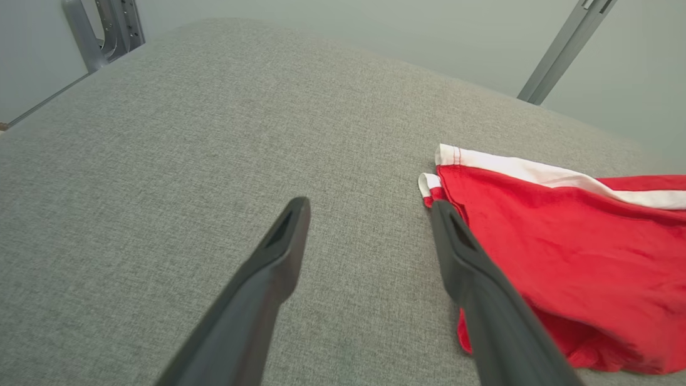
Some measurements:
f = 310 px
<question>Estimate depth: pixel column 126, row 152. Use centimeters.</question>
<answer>~20.6 centimeters</answer>
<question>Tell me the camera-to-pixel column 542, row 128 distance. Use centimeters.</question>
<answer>~33.1 centimeters</answer>
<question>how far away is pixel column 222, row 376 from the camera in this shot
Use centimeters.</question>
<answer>~5.8 centimeters</answer>
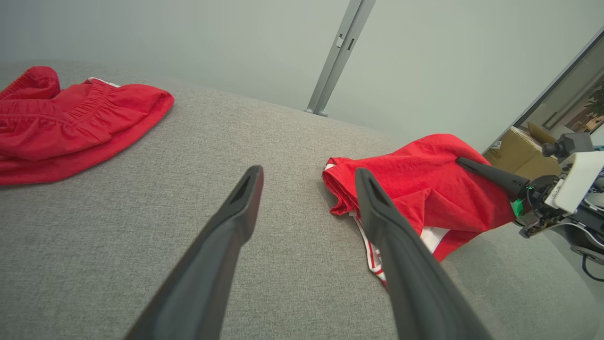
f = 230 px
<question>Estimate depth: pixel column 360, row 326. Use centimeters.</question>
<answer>~19.1 centimeters</answer>
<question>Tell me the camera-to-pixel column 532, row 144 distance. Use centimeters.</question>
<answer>~89.6 centimeters</answer>
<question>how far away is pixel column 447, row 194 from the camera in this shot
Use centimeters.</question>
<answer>~26.2 centimeters</answer>
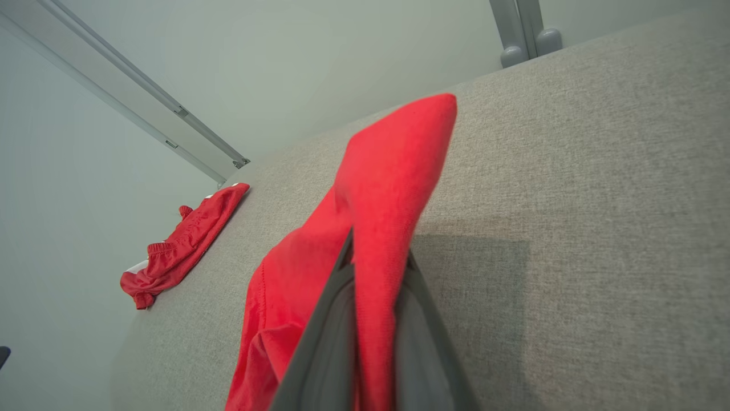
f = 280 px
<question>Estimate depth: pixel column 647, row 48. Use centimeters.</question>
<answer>~19.1 centimeters</answer>
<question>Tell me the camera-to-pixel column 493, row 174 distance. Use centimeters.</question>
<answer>~19.9 centimeters</answer>
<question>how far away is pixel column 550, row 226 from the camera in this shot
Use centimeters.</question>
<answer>~15.7 centimeters</answer>
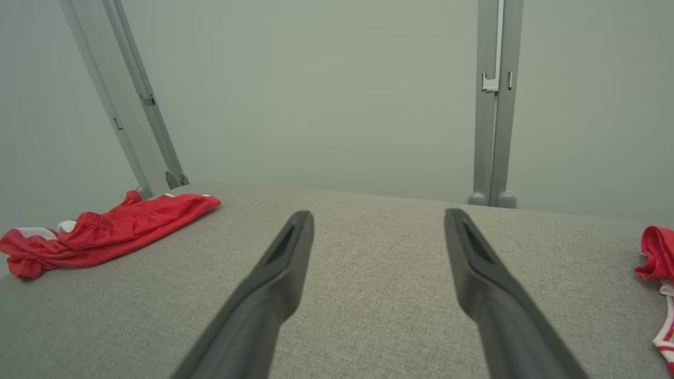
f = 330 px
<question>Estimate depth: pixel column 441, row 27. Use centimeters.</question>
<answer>~59.6 centimeters</answer>
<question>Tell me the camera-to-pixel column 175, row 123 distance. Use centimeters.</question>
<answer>~100.4 centimeters</answer>
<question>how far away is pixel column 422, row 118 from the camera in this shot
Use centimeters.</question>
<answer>~68.6 centimeters</answer>
